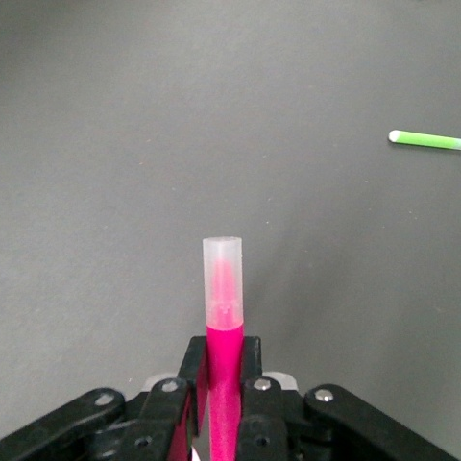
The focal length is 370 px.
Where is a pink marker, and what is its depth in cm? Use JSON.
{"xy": [222, 250], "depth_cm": 15.1}
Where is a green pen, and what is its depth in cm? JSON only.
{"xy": [399, 136], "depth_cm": 49.0}
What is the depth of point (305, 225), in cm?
45.0
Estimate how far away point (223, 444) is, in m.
0.151
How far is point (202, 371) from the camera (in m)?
0.142
